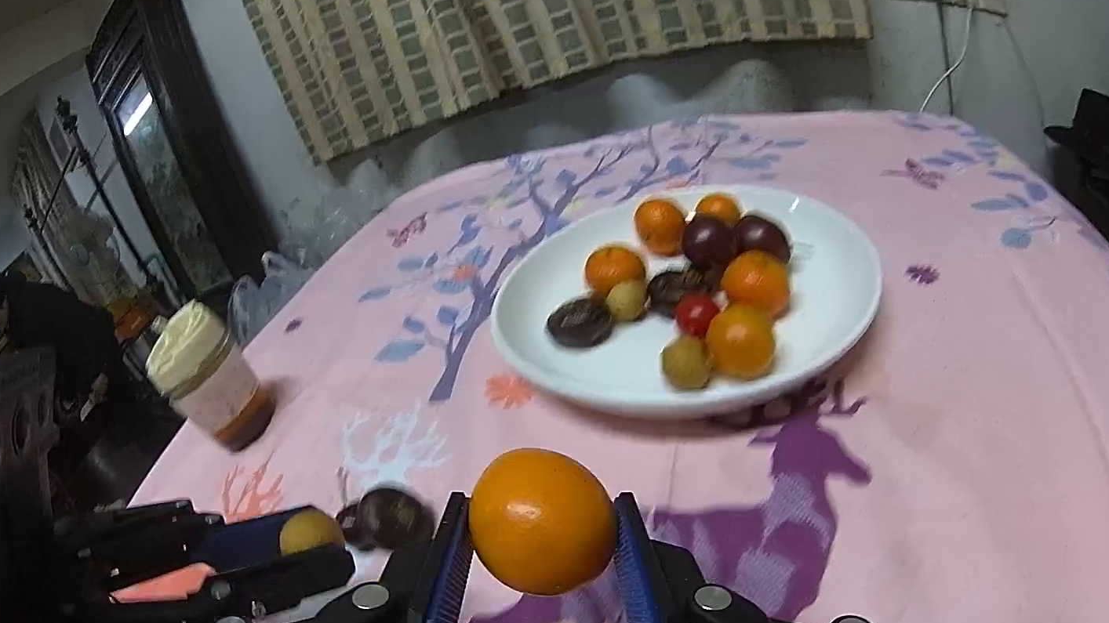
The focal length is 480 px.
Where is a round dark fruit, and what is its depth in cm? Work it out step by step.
Position in the image: (581, 323)
Edge pixels: (549, 334), (612, 313)
Span in pixels = sqrt((612 - 549)^2 + (334 - 313)^2) = 66 px
True span ≈ 4.1 cm
Depth = focal length * true span / span in pixels = 480 * 4.1 / 66 = 29.8 cm
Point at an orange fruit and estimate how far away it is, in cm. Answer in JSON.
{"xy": [542, 517], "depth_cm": 10.4}
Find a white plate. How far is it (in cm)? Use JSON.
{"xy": [834, 269], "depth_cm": 27.0}
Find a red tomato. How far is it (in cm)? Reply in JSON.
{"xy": [695, 313], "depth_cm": 25.8}
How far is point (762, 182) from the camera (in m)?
0.41
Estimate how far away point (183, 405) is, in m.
0.33
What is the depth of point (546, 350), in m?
0.31
